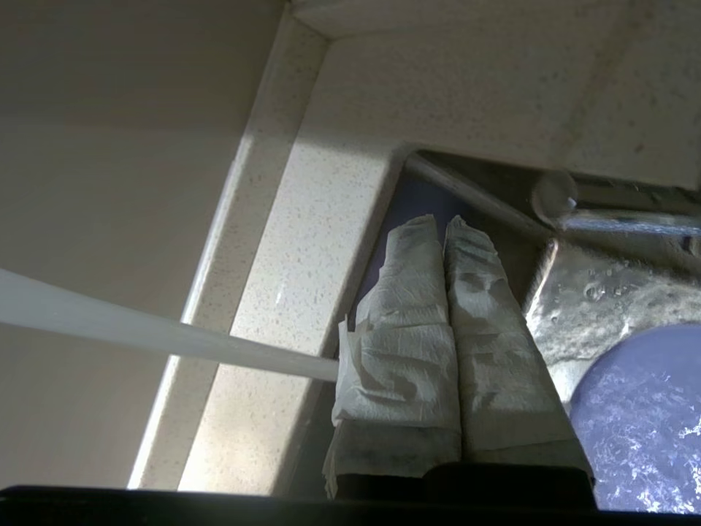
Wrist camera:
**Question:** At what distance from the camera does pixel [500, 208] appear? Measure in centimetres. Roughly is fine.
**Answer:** Approximately 41 centimetres.

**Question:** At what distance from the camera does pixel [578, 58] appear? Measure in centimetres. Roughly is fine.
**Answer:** Approximately 24 centimetres.

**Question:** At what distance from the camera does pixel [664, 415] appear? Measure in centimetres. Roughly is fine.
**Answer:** Approximately 33 centimetres.

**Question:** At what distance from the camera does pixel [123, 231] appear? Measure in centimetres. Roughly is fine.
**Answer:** Approximately 43 centimetres.

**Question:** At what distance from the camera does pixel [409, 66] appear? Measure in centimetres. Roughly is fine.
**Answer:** Approximately 36 centimetres.

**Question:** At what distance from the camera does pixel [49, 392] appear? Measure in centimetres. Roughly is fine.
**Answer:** Approximately 44 centimetres.

